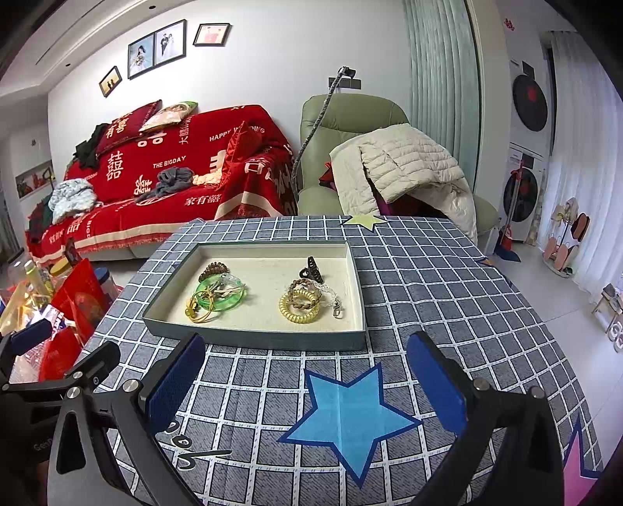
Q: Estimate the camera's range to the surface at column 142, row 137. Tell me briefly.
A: 1433 millimeters or so.
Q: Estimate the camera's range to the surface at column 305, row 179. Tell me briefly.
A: 1189 millimeters or so.
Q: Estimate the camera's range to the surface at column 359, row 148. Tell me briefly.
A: 849 millimeters or so.
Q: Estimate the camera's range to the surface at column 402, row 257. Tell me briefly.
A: 436 millimeters or so.
